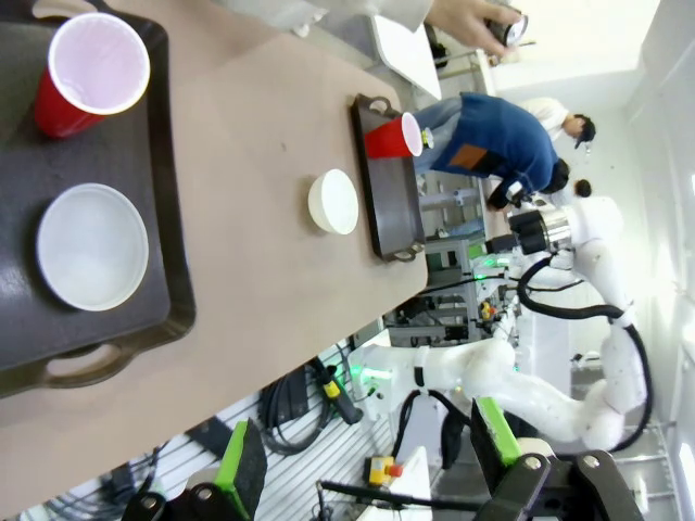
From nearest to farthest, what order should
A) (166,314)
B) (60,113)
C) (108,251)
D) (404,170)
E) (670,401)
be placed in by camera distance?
1. (60,113)
2. (108,251)
3. (166,314)
4. (404,170)
5. (670,401)

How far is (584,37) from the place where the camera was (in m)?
3.259

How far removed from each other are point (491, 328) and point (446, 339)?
354 mm

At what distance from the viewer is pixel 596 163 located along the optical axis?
4.042 meters

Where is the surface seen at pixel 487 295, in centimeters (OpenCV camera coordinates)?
(85.5, 17.7, 230.5)

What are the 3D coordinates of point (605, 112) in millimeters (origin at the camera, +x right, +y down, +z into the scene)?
(3198, -1914, 3881)

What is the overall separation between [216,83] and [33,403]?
18.46 inches

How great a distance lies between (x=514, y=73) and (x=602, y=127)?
1344 millimetres

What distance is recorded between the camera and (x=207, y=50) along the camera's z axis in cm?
48.7

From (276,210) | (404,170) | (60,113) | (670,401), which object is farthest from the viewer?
(670,401)

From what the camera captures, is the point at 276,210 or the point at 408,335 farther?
the point at 408,335

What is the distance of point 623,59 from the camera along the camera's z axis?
3182 millimetres

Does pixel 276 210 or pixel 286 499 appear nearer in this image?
pixel 276 210

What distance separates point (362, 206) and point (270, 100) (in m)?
0.315

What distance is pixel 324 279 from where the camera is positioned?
2.291 ft

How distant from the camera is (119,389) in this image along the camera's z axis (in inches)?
13.93

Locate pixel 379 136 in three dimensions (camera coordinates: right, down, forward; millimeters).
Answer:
(73, -296, 858)

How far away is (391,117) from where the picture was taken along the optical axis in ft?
3.299

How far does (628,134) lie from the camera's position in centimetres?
378.6

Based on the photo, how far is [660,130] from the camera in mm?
3152

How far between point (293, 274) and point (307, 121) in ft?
0.948

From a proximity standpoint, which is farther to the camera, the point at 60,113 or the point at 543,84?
the point at 543,84

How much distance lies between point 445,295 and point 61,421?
2708mm
